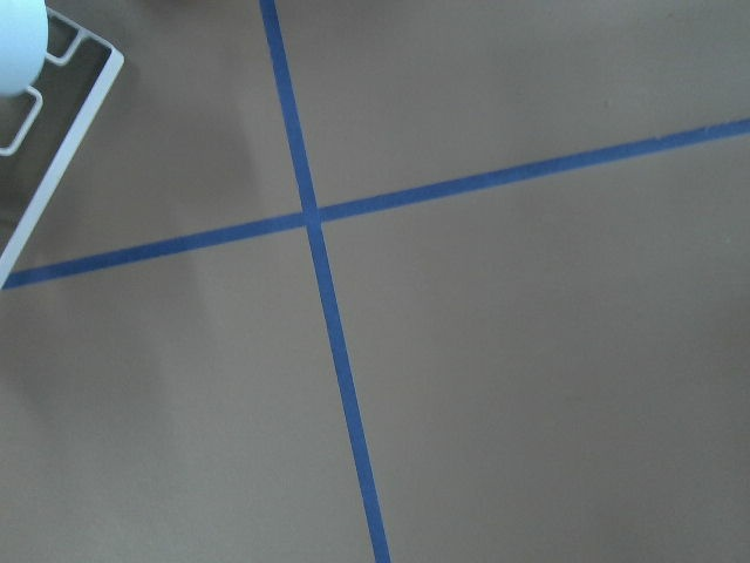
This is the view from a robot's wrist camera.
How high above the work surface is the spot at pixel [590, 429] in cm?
Approx. 0.0 centimeters
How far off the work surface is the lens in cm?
Approx. 36.2 centimeters
